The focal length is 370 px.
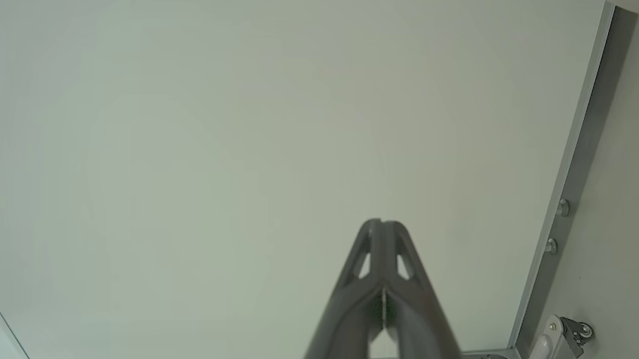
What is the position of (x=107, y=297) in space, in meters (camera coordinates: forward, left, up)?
(0.814, 0.439, -0.248)

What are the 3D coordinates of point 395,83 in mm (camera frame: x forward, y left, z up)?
(603, -125, 157)

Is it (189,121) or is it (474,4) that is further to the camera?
(189,121)

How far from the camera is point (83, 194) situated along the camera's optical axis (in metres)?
0.709

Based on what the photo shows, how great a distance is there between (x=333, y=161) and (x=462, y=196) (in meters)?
0.258

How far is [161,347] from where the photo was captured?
880 millimetres

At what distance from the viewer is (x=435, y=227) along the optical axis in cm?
71.5

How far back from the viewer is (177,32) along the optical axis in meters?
0.591

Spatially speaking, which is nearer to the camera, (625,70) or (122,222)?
(625,70)

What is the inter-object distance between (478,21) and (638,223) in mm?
422

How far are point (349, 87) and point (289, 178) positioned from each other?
0.641 feet

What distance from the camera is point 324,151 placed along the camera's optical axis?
66.0 centimetres

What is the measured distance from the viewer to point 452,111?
0.615 meters

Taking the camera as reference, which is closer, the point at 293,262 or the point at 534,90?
the point at 534,90

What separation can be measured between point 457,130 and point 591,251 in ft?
1.213

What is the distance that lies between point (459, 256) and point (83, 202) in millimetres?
726

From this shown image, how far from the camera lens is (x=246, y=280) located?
0.784 m

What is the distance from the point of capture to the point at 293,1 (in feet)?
1.858

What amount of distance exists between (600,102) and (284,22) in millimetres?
589

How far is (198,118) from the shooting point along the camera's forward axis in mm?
644

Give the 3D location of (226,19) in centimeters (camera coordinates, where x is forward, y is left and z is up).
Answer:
(58.2, 13.5, 23.6)
